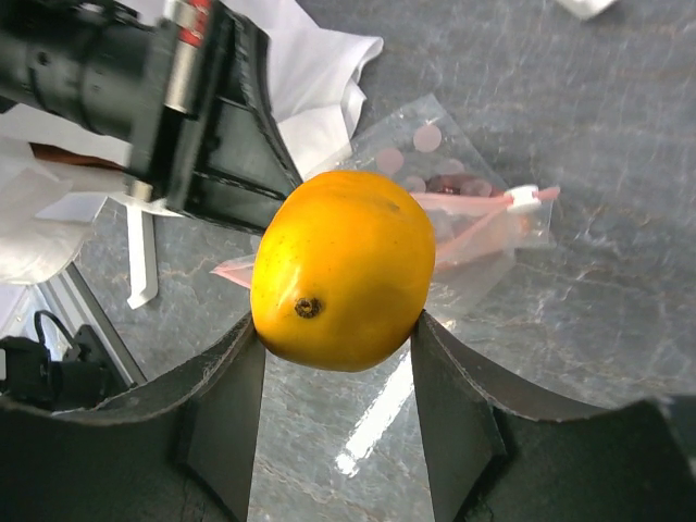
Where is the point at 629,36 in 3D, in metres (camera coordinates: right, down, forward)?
(0.229, -0.182, 0.340)

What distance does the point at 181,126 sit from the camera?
7.94 inches

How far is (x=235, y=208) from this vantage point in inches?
9.08

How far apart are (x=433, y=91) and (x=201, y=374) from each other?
15.73 inches

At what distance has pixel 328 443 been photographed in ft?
1.280

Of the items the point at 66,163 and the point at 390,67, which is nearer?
the point at 66,163

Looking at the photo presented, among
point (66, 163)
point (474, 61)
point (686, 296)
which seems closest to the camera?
point (686, 296)

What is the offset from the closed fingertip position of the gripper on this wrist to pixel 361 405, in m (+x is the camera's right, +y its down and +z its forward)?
(0.016, 0.108, 0.234)

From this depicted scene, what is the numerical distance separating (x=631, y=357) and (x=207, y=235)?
1.511 feet

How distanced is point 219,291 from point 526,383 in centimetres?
46.0

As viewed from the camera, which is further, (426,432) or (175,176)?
(175,176)

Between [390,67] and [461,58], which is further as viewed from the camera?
[390,67]

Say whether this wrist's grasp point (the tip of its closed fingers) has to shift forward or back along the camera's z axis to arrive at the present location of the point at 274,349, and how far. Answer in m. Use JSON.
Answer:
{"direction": "back", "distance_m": 0.026}

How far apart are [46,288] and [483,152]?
72.9cm

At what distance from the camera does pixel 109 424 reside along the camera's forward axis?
1.91 inches

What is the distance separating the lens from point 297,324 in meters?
0.116

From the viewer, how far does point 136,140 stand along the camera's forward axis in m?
0.193

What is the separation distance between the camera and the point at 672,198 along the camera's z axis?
300 millimetres

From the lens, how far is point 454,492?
9.4cm

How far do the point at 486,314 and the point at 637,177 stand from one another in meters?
0.151

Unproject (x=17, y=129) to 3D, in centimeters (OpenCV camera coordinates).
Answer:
(-24.2, -9.7, 31.0)

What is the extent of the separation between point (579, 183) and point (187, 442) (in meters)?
0.349

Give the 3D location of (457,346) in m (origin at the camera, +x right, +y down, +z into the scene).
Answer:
(0.029, 0.022, 0.109)

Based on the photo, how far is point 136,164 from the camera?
0.640ft

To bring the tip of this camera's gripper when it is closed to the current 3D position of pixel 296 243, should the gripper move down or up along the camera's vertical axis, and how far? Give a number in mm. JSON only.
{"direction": "up", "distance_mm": 26}

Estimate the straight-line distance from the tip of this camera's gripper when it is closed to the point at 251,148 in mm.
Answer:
116

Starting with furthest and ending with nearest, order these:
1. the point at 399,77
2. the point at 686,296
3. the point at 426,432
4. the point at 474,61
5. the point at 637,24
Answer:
the point at 399,77 > the point at 474,61 > the point at 637,24 > the point at 686,296 > the point at 426,432
